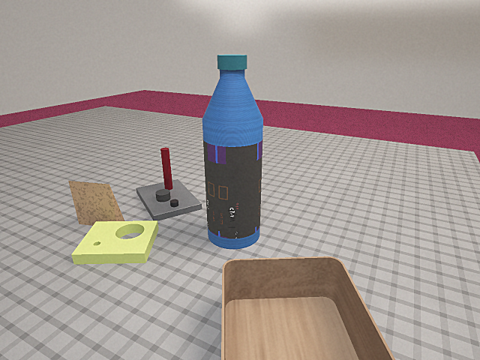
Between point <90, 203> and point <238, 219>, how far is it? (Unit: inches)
Around 7.8 inches
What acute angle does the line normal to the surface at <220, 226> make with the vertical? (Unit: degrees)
Around 90°
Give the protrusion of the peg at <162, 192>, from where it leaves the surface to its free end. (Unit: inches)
Around 0.4 inches
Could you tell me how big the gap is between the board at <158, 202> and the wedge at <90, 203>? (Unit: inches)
Around 1.3 inches
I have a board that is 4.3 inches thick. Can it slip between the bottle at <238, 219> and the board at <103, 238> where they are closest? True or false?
False
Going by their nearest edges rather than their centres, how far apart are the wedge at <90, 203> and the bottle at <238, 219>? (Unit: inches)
Around 4.7 inches
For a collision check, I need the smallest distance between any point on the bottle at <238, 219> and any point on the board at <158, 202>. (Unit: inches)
Around 1.8 inches
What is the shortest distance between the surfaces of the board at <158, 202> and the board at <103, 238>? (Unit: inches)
Around 0.7 inches
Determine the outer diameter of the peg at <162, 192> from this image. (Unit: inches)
Around 0.8 inches
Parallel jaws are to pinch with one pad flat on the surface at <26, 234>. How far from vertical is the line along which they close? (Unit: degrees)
Around 0°
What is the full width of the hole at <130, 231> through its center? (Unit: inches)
Around 1.3 inches
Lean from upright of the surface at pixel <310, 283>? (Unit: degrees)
Around 0°
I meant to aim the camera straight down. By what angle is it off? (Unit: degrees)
Around 66°
